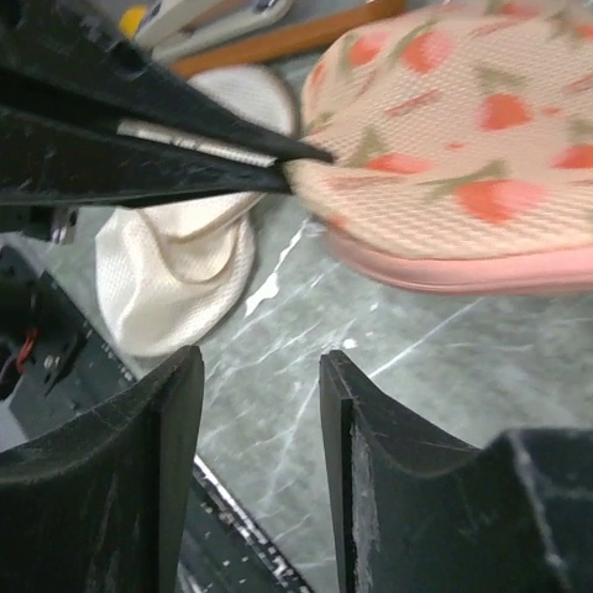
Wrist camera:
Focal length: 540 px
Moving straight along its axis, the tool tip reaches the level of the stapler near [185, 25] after 40 cm.
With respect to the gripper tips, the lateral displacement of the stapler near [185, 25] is 8 cm left.
